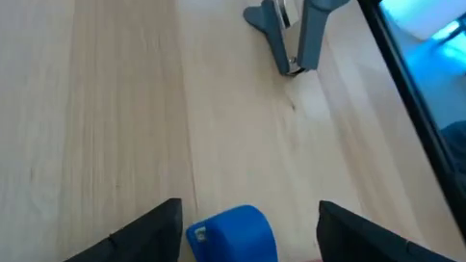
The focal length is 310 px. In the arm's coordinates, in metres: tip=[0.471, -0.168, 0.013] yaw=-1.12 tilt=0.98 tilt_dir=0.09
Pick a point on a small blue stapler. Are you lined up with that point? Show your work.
Small blue stapler: pixel (239, 257)
Where the gripper would land if lowered vertically: (229, 224)
Offset right in the image ≈ -0.010 m (as if seen from straight overhead; perspective puts the point's pixel right of the landing spot)
Offset up in the image ≈ -0.019 m
Image right, in the arm's axes = (cos(yaw), sin(yaw)) = (cos(-1.12), sin(-1.12)) = (0.436, -0.900)
Image up, in the arm's axes = (-sin(yaw), cos(yaw)) = (0.900, 0.436)
Move = offset right × image right + offset up × image up = -0.010 × (0.436, -0.900) + (-0.019) × (0.900, 0.436) = (-0.021, 0.001) m
Goal = tip + move = (0.471, -0.168) + (-0.021, 0.001) = (0.450, -0.167) m
Distance to move = √((-0.021)² + 0.001²) = 0.021 m
Lined up (within 0.02 m)? 0.021 ≥ 0.02, so no
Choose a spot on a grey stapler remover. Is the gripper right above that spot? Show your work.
Grey stapler remover: pixel (312, 36)
Where the gripper would land if lowered vertically: (229, 224)
Offset right in the image ≈ 0.035 m
Offset up in the image ≈ 0.098 m
Image right, in the arm's axes = (cos(yaw), sin(yaw)) = (cos(-1.12), sin(-1.12)) = (0.436, -0.900)
Image up, in the arm's axes = (-sin(yaw), cos(yaw)) = (0.900, 0.436)
Move = offset right × image right + offset up × image up = 0.035 × (0.436, -0.900) + 0.098 × (0.900, 0.436) = (0.103, 0.011) m
Goal = tip + move = (0.471, -0.168) + (0.103, 0.011) = (0.574, -0.157) m
Distance to move = √(0.103² + 0.011²) = 0.104 m
Lined up (within 0.02 m)? 0.104 ≥ 0.02, so no
